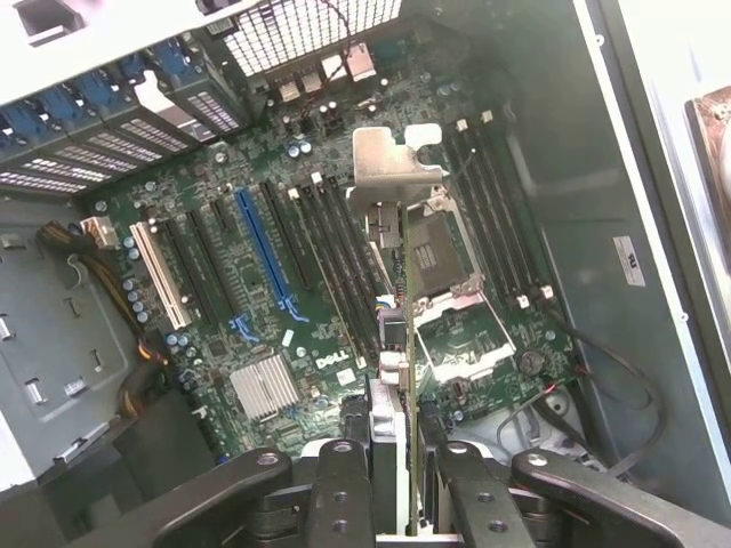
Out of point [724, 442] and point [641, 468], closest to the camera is point [724, 442].
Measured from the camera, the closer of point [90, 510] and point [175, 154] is point [90, 510].
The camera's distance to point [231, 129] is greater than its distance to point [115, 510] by 9.1 cm.
